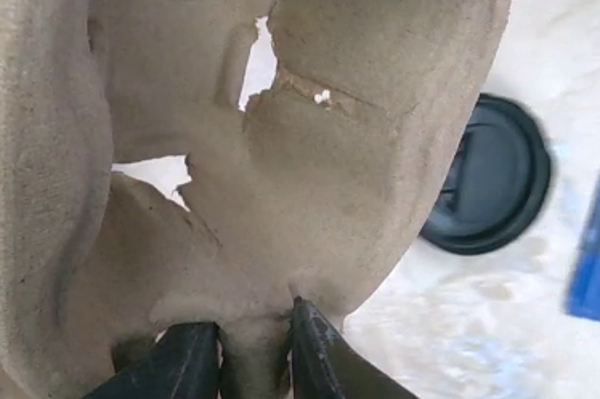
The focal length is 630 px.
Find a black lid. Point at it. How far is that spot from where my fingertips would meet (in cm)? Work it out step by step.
Where the fingertips would meet: pixel (255, 311), depth ≈ 14.9 cm
Black lid: pixel (499, 173), depth ≈ 37.3 cm
Ahead = object depth − fingertip depth = 37.3 − 14.9 = 22.4 cm
Right of the fingertips ≈ 14.3 cm
Down from the fingertips ≈ -5.5 cm
Total distance = √(ahead² + right² + down²) = √(22.4² + 14.3² + (-5.5)²) = 27.1 cm
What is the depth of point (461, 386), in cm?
41.9
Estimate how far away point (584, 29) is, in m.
0.386
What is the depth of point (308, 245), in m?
0.149
